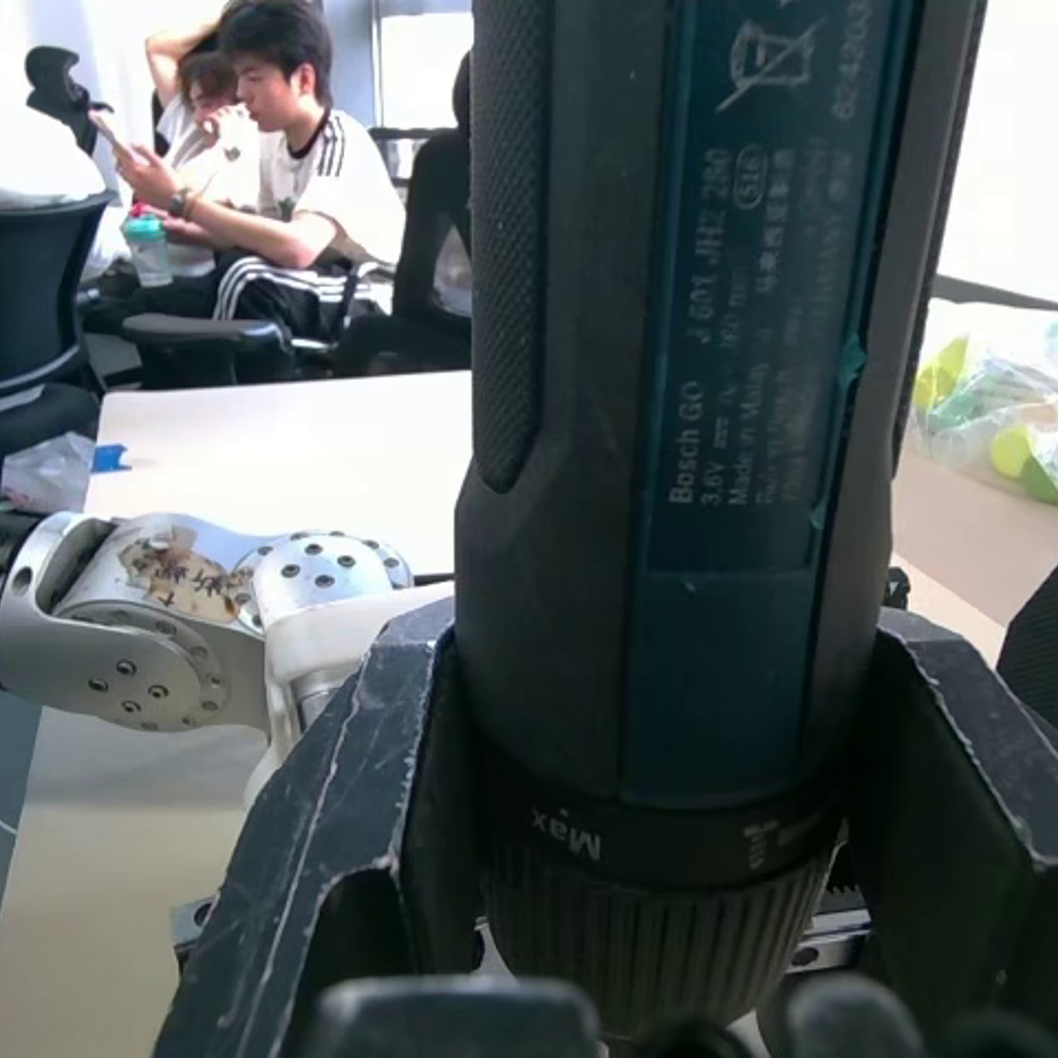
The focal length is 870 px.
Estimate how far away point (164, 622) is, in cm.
25.2
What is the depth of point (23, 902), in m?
0.25
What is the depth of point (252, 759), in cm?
30.6
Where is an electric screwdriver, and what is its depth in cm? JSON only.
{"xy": [710, 181], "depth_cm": 5.5}
